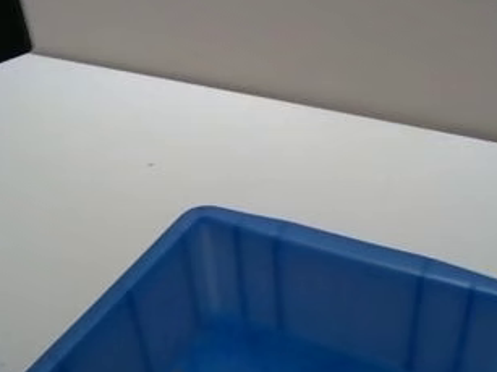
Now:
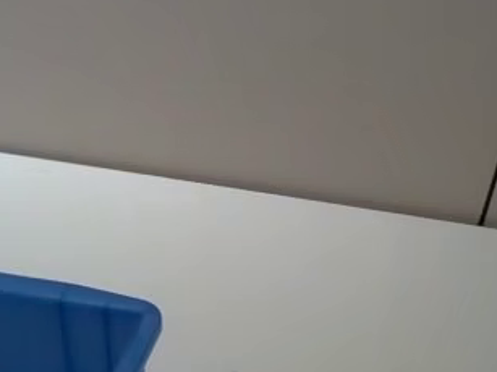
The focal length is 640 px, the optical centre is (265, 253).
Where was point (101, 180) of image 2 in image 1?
[409, 137]
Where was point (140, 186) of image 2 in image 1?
[452, 146]
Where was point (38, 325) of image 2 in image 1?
[390, 299]
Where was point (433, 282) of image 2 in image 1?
out of view
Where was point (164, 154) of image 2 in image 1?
[480, 111]
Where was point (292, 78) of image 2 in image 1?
out of view
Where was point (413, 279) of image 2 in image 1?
out of view
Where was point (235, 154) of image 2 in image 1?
out of view
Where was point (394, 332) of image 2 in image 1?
out of view
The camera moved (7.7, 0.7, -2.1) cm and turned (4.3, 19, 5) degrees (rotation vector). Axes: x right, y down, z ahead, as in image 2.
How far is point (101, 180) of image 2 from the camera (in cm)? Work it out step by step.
Match in image 1: (409, 137)
Lens distortion: small
Without the rotation = (409, 137) rotated by (-4.3, -19, -5) degrees = (186, 185)
Parallax in x = 186 - 101 = 85 px
Pixels from centre = 186 - 265 = -79 px
Depth = (focal length * move right - pixels from centre * move ahead) / parallax = (640 * 7.7 - (-79) * (-2.1)) / 85 = (4928 - 165.9) / 85 = 4762.1 / 85 = 56.0 cm
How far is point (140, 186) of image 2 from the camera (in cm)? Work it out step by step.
Match in image 1: (452, 146)
Lens distortion: small
Without the rotation = (452, 146) rotated by (-4.3, -19, -5) degrees = (227, 192)
Parallax in x = 227 - 140 = 87 px
Pixels from centre = 227 - 265 = -38 px
Depth = (focal length * move right - pixels from centre * move ahead) / parallax = (640 * 7.7 - (-38) * (-2.1)) / 87 = (4928 - 79.8) / 87 = 4848.2 / 87 = 55.7 cm
